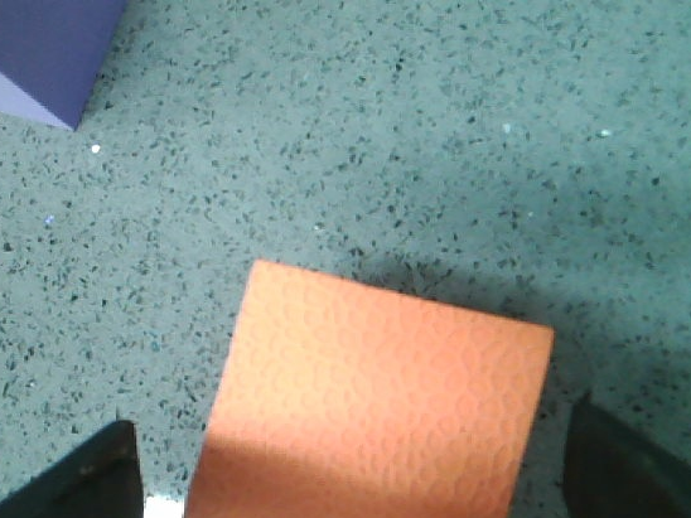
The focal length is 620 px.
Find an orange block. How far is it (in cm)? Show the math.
Location: (372, 415)
Edge pixels: (213, 407), (513, 486)
Size in pixels = sqrt((513 - 213)^2 + (486 - 407)^2) = 310 px
Actual size ≈ 5.6 cm
Depth = focal length * actual size / size in pixels = 620 * 5.6 / 310 = 11.2 cm
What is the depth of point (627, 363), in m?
0.167
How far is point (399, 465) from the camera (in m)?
0.111
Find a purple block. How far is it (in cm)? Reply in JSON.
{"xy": [19, 57], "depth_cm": 17.6}
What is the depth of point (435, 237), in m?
0.182
